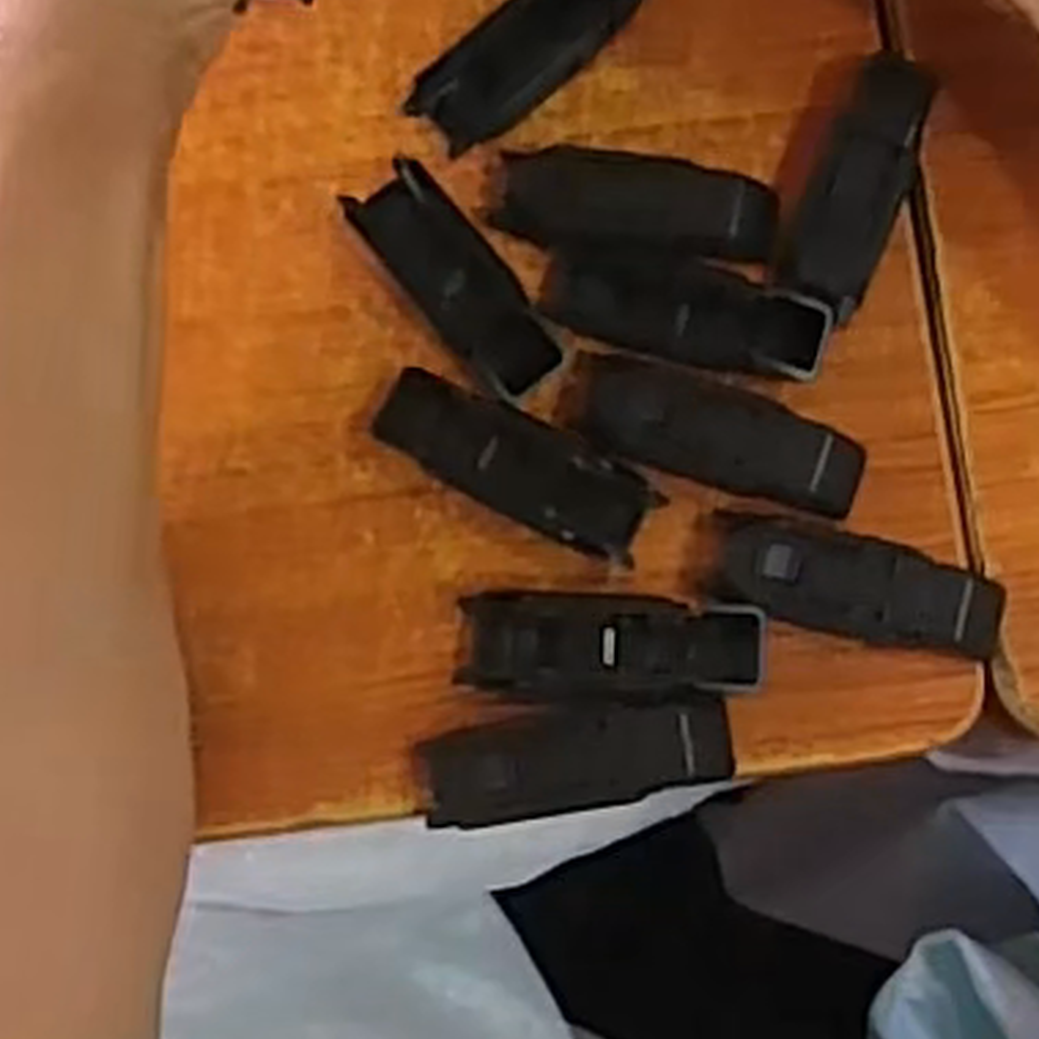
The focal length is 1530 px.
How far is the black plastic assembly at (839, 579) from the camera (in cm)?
34.5
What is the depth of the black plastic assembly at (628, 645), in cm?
34.2
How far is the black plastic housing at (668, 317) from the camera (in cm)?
36.2
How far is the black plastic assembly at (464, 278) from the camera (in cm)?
36.6
